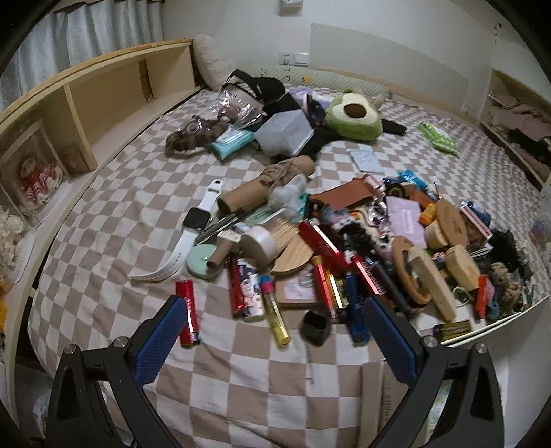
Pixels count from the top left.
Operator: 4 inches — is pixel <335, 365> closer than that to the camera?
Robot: Nope.
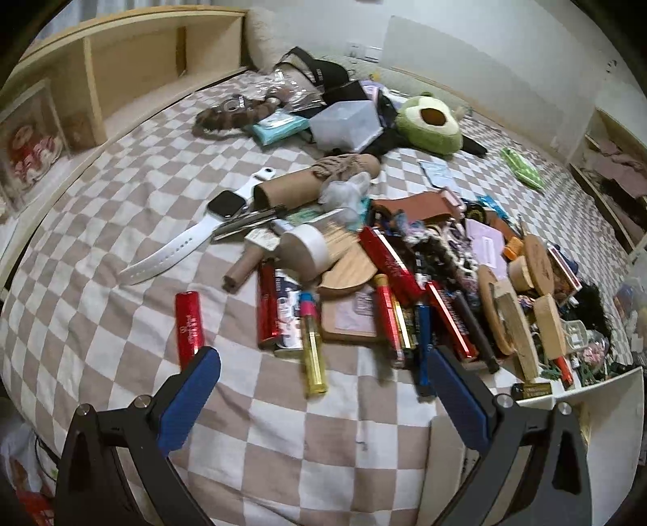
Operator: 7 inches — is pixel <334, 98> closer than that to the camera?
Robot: Nope.
